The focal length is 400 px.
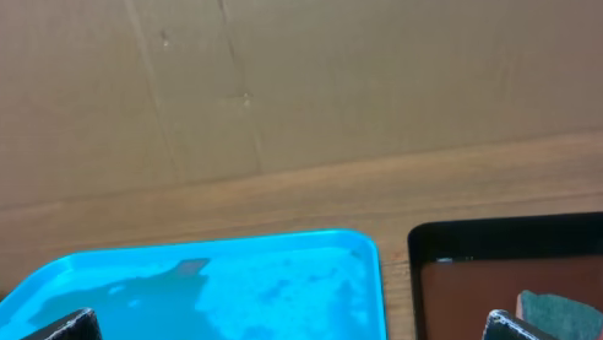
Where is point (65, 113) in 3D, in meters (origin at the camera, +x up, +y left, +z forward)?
(0.096, 0.401, 0.664)

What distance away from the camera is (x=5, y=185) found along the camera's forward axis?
738 millimetres

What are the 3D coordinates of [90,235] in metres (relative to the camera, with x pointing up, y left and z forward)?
(-0.096, 0.313, 0.573)

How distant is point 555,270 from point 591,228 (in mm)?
46

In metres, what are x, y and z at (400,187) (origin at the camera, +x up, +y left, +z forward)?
(-0.023, -0.131, 0.532)

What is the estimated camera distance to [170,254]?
0.469 metres

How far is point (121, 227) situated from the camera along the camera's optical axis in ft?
1.898

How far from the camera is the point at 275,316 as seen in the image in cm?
35.3

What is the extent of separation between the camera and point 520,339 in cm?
8.0

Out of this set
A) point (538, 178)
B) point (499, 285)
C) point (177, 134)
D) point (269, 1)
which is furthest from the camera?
point (177, 134)

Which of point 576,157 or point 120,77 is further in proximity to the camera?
point 120,77

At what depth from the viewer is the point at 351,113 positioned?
0.610m

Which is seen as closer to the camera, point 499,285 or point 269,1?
point 499,285

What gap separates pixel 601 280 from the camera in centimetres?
32.1

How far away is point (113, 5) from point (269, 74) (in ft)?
0.826

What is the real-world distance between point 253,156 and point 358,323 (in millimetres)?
382

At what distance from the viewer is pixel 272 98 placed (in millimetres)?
615

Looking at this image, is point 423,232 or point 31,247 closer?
point 423,232

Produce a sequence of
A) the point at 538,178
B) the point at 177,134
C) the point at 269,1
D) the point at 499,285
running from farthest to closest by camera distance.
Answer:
the point at 177,134 > the point at 269,1 > the point at 538,178 > the point at 499,285

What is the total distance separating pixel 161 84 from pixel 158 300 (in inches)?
14.06

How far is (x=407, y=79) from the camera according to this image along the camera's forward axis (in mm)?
581

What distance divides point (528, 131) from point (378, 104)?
0.223 metres

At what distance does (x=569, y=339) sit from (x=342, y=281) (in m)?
0.183
